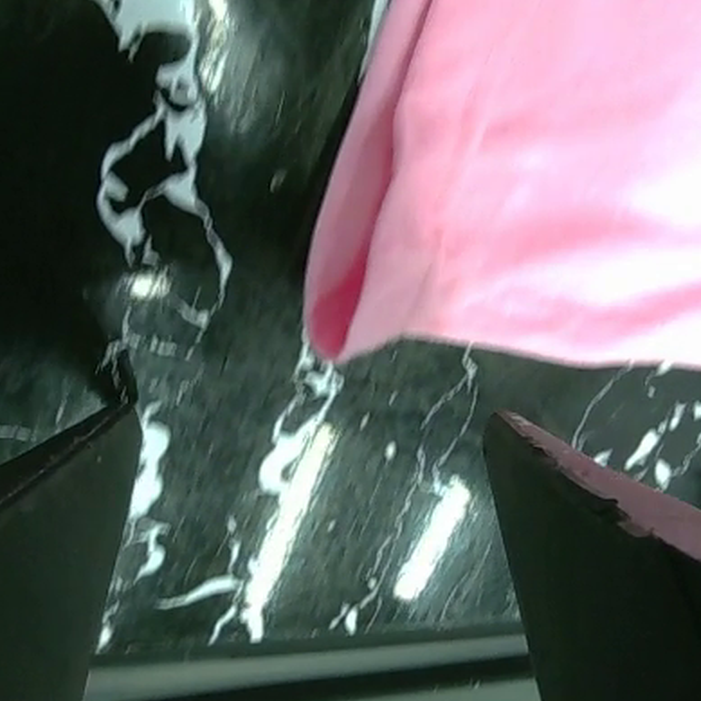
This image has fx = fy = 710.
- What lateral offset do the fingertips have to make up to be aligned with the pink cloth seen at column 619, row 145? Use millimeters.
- Best guess: 68 mm to the right.
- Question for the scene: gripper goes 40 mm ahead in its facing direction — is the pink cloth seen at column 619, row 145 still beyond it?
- Yes.
